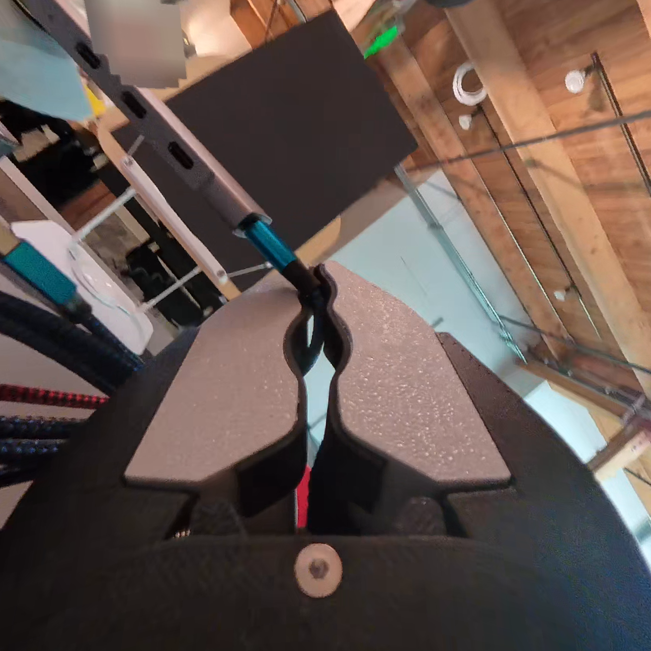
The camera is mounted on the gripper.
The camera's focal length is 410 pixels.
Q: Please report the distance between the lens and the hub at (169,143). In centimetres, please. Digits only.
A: 10.1
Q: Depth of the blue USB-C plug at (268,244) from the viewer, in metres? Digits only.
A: 0.106
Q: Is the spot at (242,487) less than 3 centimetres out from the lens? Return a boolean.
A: False
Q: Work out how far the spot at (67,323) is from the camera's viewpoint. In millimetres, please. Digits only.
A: 103
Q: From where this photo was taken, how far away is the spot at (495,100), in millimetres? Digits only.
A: 3045
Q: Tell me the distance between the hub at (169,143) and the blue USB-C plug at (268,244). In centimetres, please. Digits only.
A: 3.7
